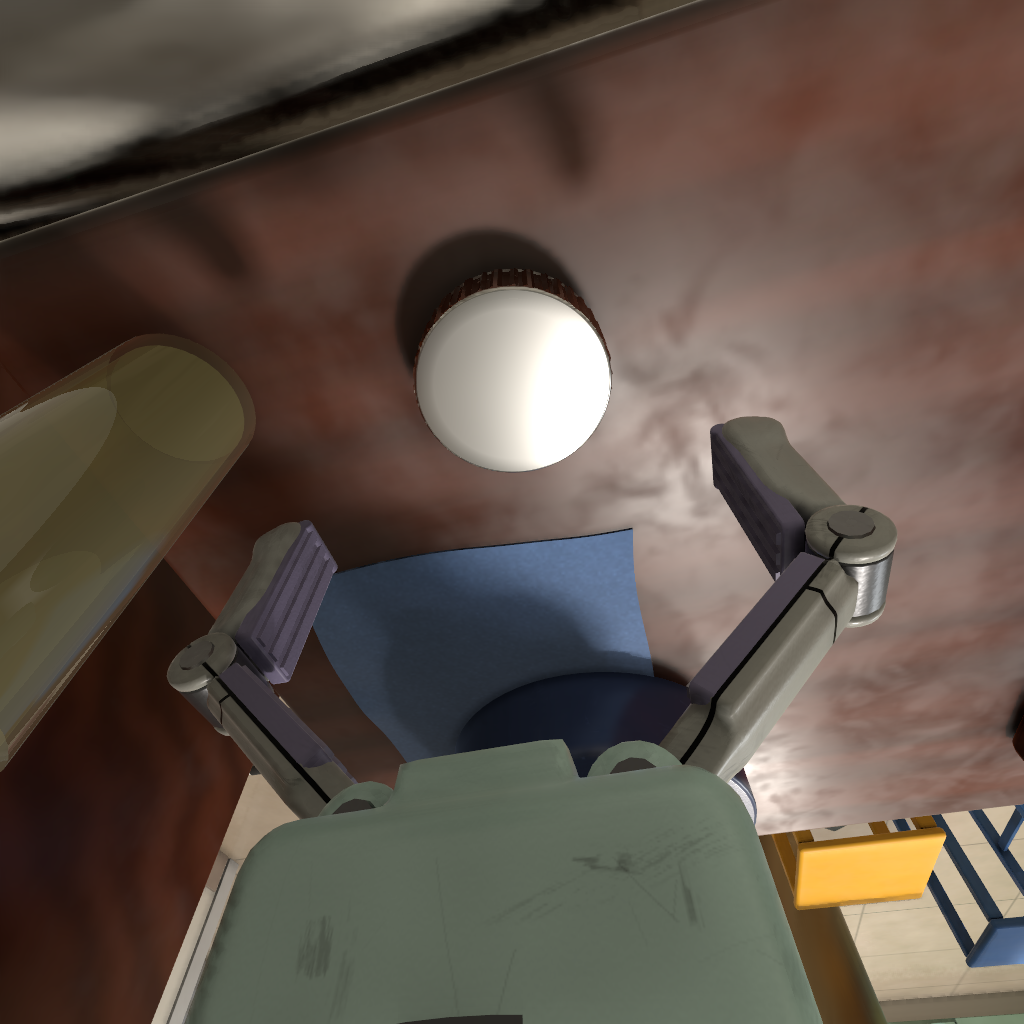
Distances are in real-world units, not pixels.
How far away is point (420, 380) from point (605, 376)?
59 millimetres

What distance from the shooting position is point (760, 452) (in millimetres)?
104

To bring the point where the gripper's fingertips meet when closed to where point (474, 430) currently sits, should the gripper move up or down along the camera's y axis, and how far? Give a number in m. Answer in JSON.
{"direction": "up", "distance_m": 0.024}

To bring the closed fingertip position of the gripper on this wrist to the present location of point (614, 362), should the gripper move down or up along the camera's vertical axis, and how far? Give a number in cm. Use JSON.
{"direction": "up", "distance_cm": 5.0}

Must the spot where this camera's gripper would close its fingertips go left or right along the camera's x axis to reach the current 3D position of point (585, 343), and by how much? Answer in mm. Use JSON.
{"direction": "right", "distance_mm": 23}

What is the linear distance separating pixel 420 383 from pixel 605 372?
0.059 m

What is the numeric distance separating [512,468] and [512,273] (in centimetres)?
6.3

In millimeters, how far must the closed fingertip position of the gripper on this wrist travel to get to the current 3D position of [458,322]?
67

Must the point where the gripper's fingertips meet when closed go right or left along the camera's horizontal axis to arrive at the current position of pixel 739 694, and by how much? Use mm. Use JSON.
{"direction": "right", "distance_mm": 29}

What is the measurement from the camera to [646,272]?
0.586ft

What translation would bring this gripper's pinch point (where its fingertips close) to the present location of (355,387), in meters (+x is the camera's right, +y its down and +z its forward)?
(-0.056, -0.042, 0.072)

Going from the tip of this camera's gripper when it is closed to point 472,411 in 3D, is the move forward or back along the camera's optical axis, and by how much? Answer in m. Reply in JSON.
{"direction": "forward", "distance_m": 0.054}

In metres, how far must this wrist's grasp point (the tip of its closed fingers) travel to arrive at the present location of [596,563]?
0.129

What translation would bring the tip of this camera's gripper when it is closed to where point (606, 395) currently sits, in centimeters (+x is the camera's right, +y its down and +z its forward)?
(3.2, -3.5, 5.0)

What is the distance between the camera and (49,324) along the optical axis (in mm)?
188

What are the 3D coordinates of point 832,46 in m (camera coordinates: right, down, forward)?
(0.084, -0.122, 0.146)

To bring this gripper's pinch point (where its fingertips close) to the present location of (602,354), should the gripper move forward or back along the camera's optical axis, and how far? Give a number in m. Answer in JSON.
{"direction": "forward", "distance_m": 0.042}

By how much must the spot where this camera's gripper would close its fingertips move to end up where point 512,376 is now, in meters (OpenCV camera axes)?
(0.001, -0.040, 0.047)

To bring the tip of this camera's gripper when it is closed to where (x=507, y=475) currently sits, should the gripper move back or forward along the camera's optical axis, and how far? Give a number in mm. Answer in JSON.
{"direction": "forward", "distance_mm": 94}

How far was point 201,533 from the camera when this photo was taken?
24.1cm
